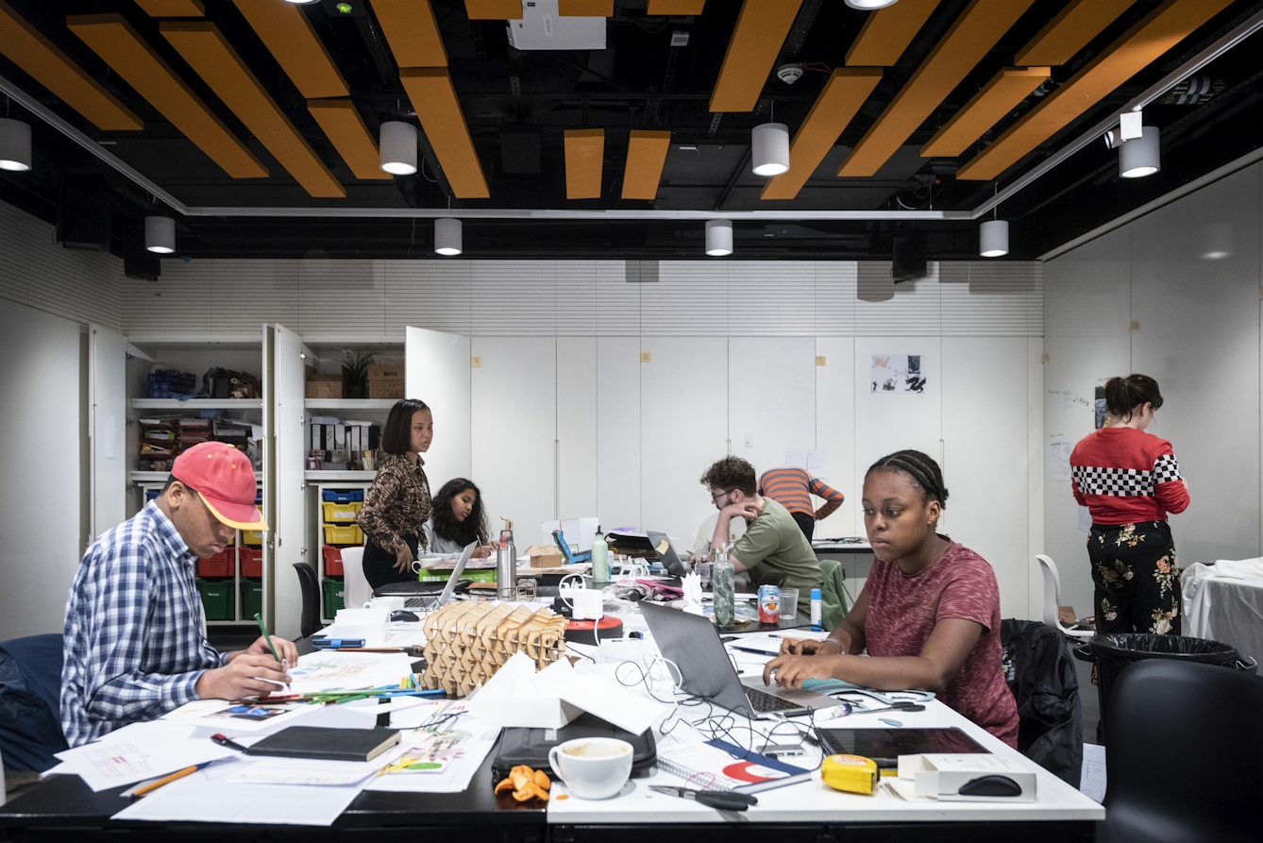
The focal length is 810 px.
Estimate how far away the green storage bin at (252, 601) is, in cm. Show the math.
Edges: (249, 578), (251, 619)
Physical size ≈ 34.8 cm
Size in pixels = √((251 − 249)² + (619 − 578)²) = 41 px
Depth = focal length × physical size ÷ size in pixels = 810 × 34.8 ÷ 41 = 687.5 cm
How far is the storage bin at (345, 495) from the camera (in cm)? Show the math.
Edges: (322, 495), (363, 495)
Physical size ≈ 34.6 cm
Size in pixels = 363 − 322 = 41 px
Depth = focal length × physical size ÷ size in pixels = 810 × 34.6 ÷ 41 = 683.6 cm
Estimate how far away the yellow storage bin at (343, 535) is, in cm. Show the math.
Edges: (324, 534), (363, 534)
Physical size ≈ 32.8 cm
Size in pixels = 363 − 324 = 39 px
Depth = focal length × physical size ÷ size in pixels = 810 × 32.8 ÷ 39 = 681.2 cm
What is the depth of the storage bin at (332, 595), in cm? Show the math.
Edges: (330, 576), (332, 619)
Physical size ≈ 36.5 cm
Size in pixels = √((332 − 330)² + (619 − 576)²) = 43 px
Depth = focal length × physical size ÷ size in pixels = 810 × 36.5 ÷ 43 = 687.6 cm
